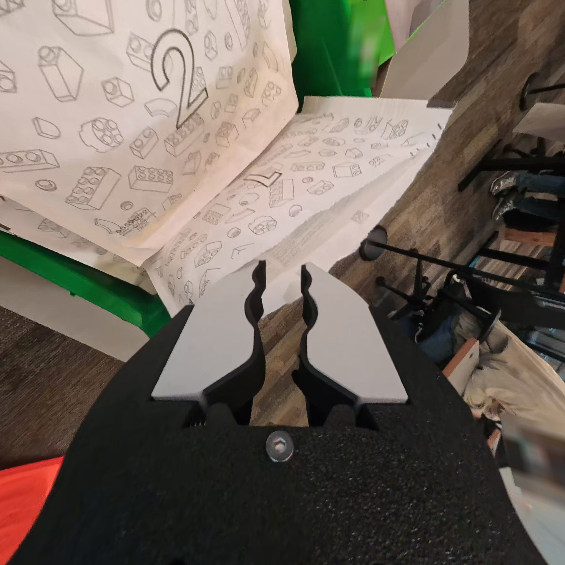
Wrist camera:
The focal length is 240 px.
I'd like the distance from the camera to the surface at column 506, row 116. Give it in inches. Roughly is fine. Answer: 73in
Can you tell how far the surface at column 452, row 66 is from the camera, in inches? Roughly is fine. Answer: 16in
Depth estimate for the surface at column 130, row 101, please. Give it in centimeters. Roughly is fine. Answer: 11cm
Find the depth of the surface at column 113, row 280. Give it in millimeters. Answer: 220mm
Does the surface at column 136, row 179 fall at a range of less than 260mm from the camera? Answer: yep
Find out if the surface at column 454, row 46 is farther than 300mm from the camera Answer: yep
